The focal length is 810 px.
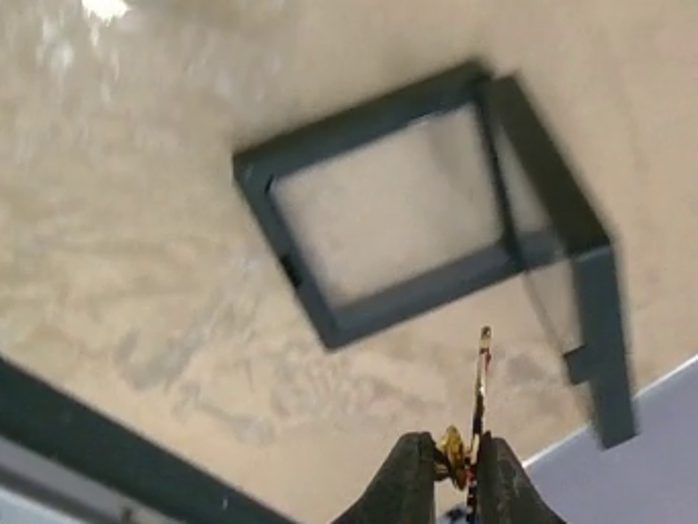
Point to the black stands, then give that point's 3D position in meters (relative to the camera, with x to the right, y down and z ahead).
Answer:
[596,338], at (0.052, 0.016, 0.163)

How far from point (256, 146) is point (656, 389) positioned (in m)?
0.243

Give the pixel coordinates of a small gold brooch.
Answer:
(457,447)

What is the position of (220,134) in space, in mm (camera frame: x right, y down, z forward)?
(-31, -31, 207)

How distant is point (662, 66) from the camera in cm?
22.1

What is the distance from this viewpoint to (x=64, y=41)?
0.611 ft

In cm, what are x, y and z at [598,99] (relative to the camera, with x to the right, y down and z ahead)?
(7.0, -4.6, 22.4)

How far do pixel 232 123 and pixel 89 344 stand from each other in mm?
79

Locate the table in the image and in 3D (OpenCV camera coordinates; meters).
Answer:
(101, 154), at (-0.058, -0.025, 0.203)

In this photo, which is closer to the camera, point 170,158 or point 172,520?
point 170,158

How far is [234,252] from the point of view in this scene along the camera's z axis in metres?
0.229

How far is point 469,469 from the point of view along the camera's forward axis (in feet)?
0.429

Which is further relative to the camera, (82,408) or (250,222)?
(82,408)

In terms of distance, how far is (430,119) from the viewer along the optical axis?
0.213m

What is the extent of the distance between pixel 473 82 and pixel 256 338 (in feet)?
0.332

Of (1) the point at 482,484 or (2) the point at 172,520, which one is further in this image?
(2) the point at 172,520

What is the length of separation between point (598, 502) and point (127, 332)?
0.738 ft

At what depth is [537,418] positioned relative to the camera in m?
0.308

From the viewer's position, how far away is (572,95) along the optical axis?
221mm

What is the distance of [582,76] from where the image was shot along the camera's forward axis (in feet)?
0.715
